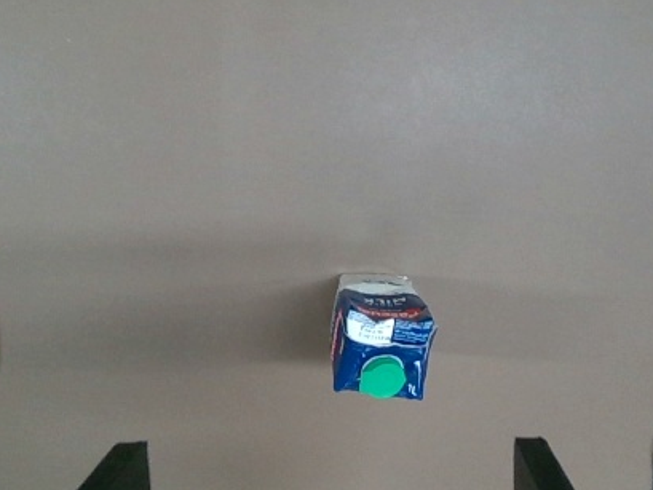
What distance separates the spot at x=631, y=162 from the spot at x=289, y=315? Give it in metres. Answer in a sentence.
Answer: The spot at x=631, y=162 and the spot at x=289, y=315 sit about 0.395 m from each other.
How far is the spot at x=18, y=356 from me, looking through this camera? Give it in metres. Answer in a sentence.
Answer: The camera is separated from the spot at x=18, y=356 by 0.693 m.
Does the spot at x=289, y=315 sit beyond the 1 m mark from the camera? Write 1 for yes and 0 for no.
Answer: 0
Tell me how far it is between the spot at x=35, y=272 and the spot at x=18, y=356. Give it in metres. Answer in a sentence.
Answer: The vector from the spot at x=35, y=272 to the spot at x=18, y=356 has a length of 0.097 m.
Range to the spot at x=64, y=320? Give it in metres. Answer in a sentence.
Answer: From the lens, the spot at x=64, y=320 is about 0.683 m away.
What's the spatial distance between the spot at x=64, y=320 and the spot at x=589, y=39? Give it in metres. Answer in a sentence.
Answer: The Euclidean distance from the spot at x=64, y=320 to the spot at x=589, y=39 measures 0.624 m.
